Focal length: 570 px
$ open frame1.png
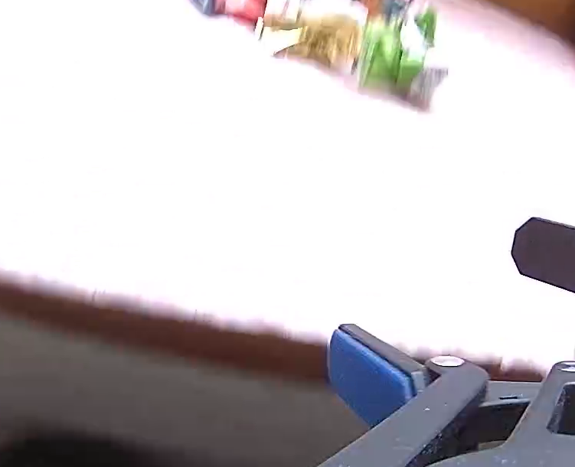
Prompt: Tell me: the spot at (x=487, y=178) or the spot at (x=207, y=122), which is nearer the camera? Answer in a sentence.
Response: The nearer one is the spot at (x=207, y=122).

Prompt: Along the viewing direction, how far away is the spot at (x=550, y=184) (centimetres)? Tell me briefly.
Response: Roughly 42.6cm.

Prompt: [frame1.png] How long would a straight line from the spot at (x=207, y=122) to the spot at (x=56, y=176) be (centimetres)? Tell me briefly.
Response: Roughly 10.0cm in a straight line.

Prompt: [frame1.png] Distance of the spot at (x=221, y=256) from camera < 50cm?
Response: yes

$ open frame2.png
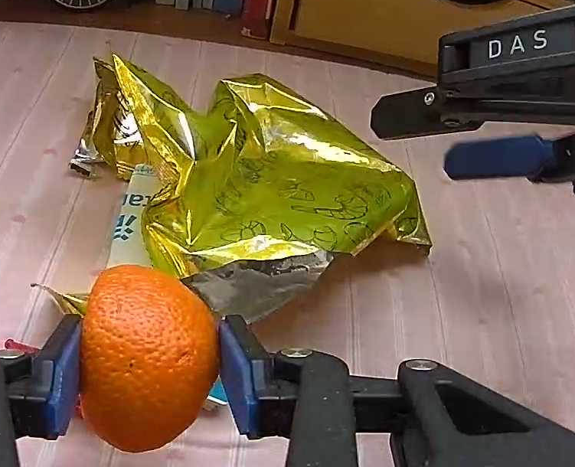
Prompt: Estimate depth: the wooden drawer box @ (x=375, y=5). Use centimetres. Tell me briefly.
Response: About 37.4cm from the camera.

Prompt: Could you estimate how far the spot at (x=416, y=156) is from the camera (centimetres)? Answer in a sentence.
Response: The depth is 33.8cm.

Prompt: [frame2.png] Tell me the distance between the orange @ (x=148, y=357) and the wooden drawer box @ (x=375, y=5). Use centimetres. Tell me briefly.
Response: About 32.6cm, straight-line.

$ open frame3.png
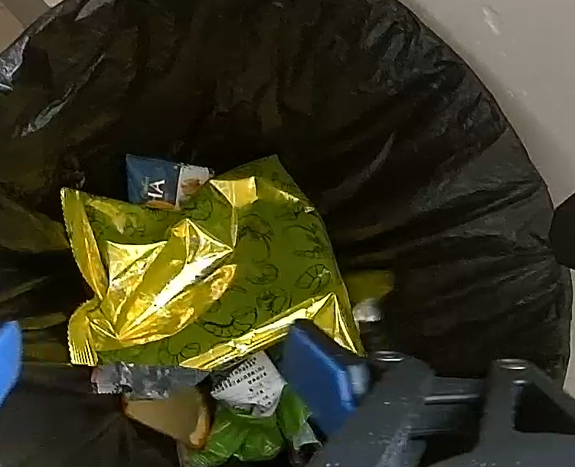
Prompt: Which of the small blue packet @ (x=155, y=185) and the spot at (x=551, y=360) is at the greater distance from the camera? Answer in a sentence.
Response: The farther one is the small blue packet @ (x=155, y=185).

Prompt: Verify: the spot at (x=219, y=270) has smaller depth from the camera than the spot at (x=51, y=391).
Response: no

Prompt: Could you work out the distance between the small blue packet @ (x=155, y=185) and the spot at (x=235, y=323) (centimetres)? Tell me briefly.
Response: ~11.3cm

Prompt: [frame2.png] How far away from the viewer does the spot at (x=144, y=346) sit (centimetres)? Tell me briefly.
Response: 12.2cm or so.

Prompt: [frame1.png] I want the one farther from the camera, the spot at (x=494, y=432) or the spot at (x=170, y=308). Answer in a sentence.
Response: It would be the spot at (x=170, y=308).

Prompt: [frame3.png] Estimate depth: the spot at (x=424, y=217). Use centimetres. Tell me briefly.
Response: 30.5cm.

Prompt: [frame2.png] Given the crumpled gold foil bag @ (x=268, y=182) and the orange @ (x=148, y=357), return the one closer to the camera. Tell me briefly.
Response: Should be the orange.

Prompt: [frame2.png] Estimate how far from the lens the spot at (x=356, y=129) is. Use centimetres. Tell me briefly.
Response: 34.1cm or so.

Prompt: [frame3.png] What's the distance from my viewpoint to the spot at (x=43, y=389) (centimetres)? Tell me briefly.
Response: Roughly 24.9cm.

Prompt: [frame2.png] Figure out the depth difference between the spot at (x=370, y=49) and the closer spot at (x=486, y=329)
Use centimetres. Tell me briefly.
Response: By about 13.8cm.

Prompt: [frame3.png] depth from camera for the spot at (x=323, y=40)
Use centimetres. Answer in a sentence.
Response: It's 29.6cm away.

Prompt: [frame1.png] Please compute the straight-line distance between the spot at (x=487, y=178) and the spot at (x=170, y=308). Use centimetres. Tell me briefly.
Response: Around 25.6cm, point to point.

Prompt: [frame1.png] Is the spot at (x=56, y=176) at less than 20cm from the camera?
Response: no

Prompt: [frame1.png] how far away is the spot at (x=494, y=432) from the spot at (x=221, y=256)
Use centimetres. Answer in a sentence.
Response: It comes to 18.2cm.

